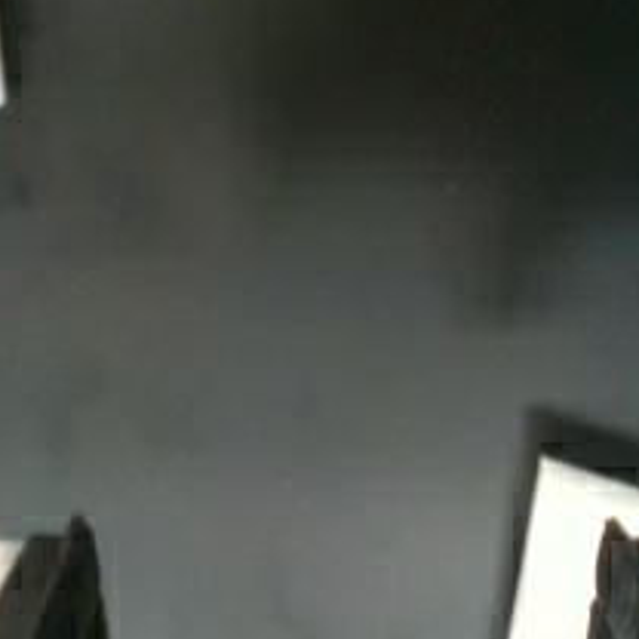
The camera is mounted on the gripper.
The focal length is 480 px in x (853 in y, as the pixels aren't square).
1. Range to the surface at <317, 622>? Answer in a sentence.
From the viewpoint of this photo, the surface at <317, 622> is 13.1 cm away.
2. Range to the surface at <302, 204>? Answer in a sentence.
From the viewpoint of this photo, the surface at <302, 204> is 11.6 cm away.
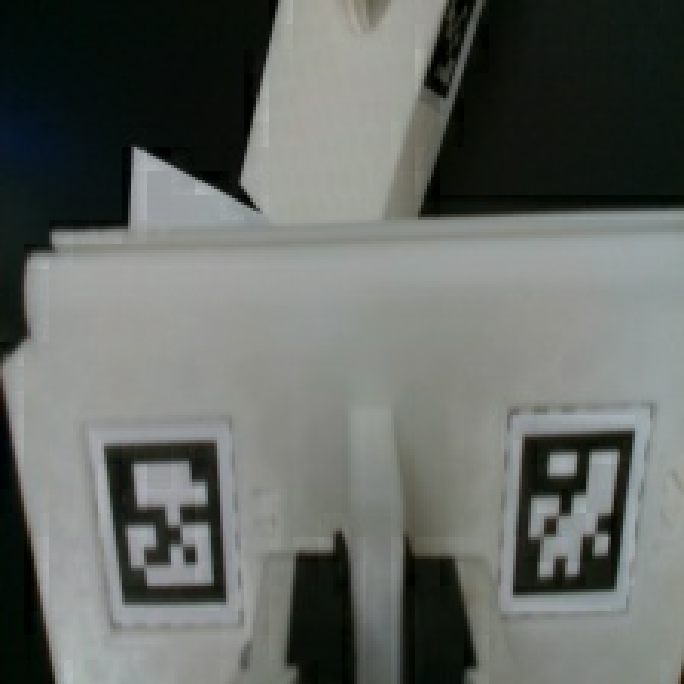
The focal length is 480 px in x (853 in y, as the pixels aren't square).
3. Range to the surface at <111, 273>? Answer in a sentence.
From the viewpoint of this photo, the surface at <111, 273> is 7.7 cm away.
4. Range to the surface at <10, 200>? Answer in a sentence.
From the viewpoint of this photo, the surface at <10, 200> is 32.1 cm away.
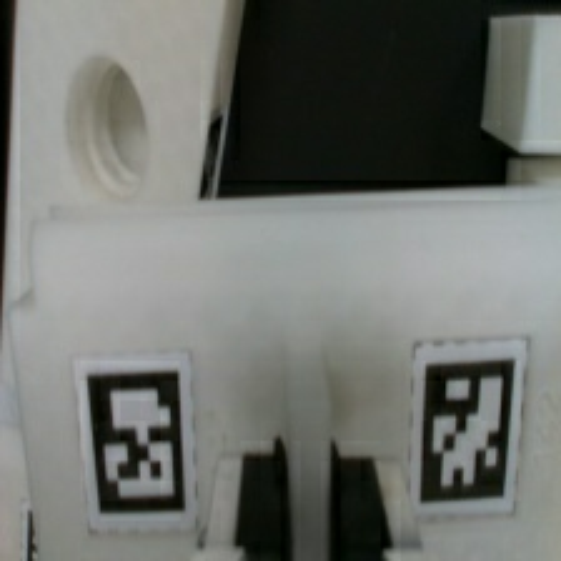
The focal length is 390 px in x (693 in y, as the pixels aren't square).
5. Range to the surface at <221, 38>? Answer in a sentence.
From the viewpoint of this photo, the surface at <221, 38> is 11.2 cm away.
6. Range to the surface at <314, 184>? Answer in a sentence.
From the viewpoint of this photo, the surface at <314, 184> is 14.7 cm away.
